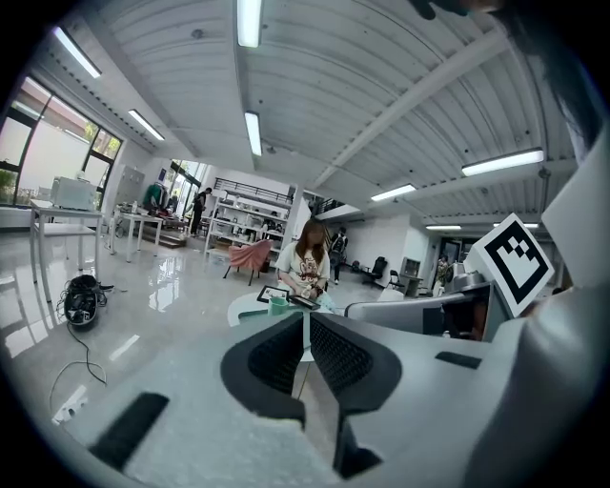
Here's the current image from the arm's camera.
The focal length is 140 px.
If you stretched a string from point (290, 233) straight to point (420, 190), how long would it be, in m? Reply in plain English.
It's about 3.53 meters.
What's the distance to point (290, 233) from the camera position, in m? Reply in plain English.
Around 3.93 meters.
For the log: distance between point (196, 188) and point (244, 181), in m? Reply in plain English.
It comes to 2.05 meters.
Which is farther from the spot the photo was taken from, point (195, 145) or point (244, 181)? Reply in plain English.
I think point (244, 181).
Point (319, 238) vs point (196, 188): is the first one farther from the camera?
No.
